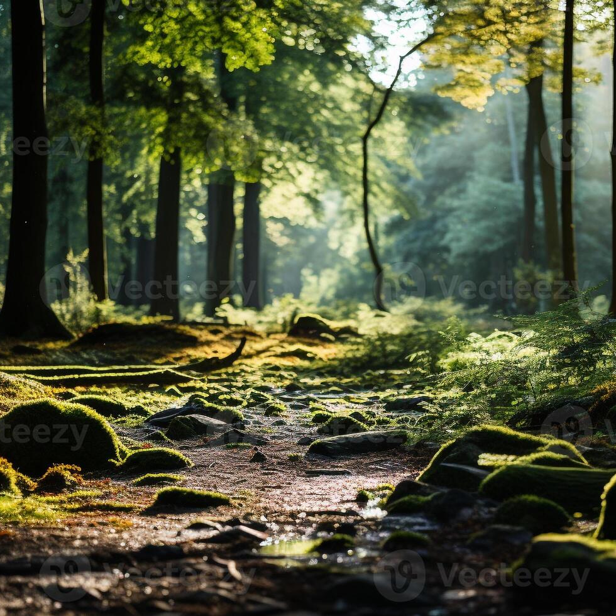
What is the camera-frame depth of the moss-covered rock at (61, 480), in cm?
635.5
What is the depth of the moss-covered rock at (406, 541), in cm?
446.9
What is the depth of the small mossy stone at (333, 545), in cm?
449.2
